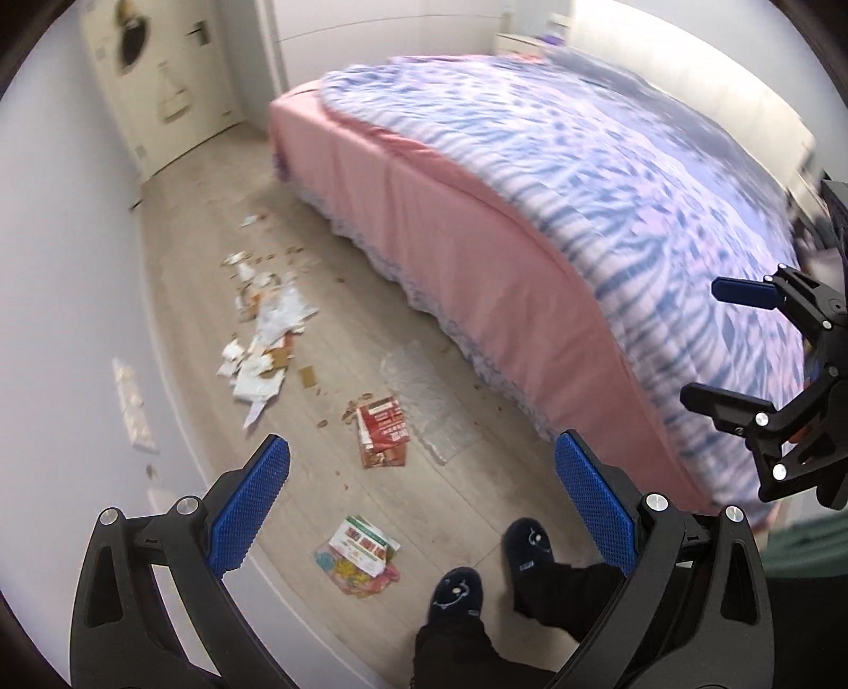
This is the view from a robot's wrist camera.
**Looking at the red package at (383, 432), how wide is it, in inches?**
5.0 in

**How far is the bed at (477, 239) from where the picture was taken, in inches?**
21.8 in

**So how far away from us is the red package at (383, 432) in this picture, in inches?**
31.6 in

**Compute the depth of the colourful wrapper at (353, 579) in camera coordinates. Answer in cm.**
61.5 cm

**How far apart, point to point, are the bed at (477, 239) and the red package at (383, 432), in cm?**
51.7 cm

